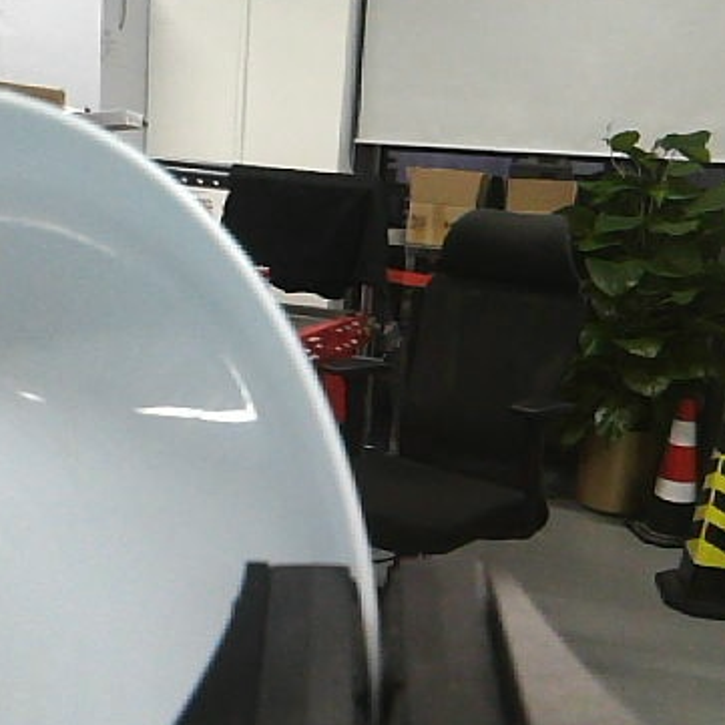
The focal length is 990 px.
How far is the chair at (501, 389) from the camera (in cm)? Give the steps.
Physical size ≈ 43.1 cm
Endpoints: (401, 371), (565, 401)
Size in pixels = sqrt((565 - 401)^2 + (401 - 371)^2) = 167 px
Depth = focal length * physical size / size in pixels = 990 * 43.1 / 167 = 255.5 cm
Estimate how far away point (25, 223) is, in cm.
16.3
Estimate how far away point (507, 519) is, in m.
2.198
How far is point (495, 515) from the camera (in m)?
2.164
